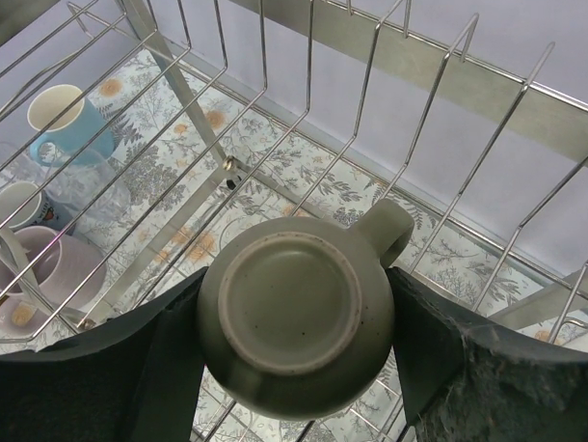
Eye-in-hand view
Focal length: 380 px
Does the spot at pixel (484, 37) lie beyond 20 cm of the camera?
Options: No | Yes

Yes

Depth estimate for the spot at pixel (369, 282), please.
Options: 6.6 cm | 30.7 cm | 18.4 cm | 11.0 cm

11.0 cm

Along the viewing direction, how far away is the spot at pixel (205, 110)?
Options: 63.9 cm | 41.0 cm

63.9 cm

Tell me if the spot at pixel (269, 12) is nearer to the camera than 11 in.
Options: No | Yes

Yes

